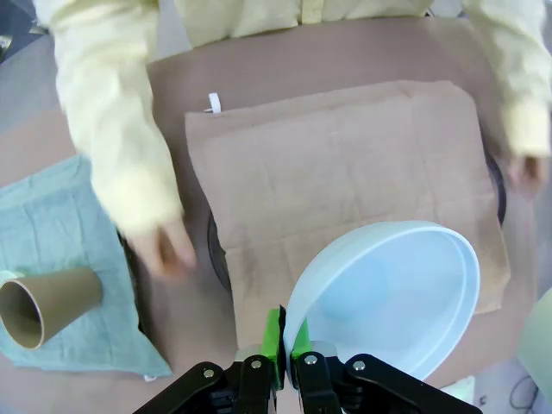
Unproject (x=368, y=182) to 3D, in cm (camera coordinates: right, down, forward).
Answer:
(11.3, -3.6, 35.2)

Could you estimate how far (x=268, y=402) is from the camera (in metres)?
0.087

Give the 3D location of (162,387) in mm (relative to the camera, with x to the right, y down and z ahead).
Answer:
(-168, 268, 410)

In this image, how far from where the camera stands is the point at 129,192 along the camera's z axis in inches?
10.75

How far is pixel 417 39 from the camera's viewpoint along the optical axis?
41.6cm

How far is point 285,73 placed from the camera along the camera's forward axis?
40.2 centimetres

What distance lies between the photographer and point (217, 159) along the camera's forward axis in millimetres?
347

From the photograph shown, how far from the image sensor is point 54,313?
0.265 metres

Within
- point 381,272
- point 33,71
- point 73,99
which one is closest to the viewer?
point 381,272

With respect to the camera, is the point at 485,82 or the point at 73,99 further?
the point at 485,82

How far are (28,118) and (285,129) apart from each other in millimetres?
403

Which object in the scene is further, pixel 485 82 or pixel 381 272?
pixel 485 82

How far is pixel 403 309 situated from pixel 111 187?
0.868 ft

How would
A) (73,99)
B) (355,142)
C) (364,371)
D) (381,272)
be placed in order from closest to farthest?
(364,371) → (381,272) → (73,99) → (355,142)

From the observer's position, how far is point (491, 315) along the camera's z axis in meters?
0.387

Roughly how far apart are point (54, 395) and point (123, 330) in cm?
25.3

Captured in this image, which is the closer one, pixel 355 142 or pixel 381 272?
pixel 381 272

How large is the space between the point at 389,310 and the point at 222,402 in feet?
0.396

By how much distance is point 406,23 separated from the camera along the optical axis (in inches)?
16.25

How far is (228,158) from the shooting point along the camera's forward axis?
0.347 meters

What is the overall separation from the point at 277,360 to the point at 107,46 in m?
0.326

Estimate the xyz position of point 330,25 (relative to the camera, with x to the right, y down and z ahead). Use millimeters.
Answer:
(87, -280, 403)

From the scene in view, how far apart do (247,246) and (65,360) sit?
1.160 ft
